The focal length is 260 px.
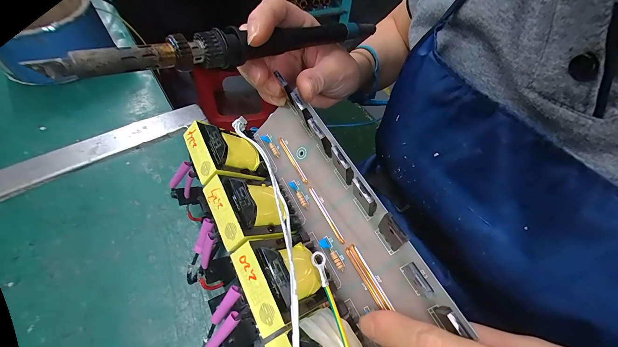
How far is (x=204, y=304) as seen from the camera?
0.203 m

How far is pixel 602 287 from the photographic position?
134 mm

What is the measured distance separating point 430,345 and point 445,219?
0.111m

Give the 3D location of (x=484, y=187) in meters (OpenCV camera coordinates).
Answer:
(0.112, 0.009, 0.168)

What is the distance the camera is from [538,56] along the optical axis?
0.142 m

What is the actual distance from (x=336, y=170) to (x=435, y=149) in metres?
0.077

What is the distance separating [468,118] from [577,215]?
7.3cm

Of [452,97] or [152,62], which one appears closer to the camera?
[152,62]

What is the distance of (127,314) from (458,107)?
27.4cm

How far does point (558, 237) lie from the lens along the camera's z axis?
139mm

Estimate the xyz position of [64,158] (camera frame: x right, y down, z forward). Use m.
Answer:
(-0.240, -0.014, 0.259)

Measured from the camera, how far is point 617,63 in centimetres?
11.4

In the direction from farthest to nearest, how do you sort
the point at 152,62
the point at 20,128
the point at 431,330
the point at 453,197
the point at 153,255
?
the point at 20,128 > the point at 153,255 > the point at 453,197 > the point at 152,62 > the point at 431,330

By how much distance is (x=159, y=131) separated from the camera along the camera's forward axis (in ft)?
0.945

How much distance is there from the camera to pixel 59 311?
194mm

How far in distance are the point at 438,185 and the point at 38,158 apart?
364 mm

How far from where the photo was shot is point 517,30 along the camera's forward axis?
0.150 metres

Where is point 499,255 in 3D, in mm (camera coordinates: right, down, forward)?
(120, 52, 166)

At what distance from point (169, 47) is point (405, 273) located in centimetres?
17.5

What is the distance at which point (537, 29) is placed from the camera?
14.3 cm

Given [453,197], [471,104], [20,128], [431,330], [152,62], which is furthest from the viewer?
[20,128]

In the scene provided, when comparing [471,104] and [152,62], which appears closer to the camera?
[152,62]

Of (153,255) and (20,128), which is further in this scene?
(20,128)
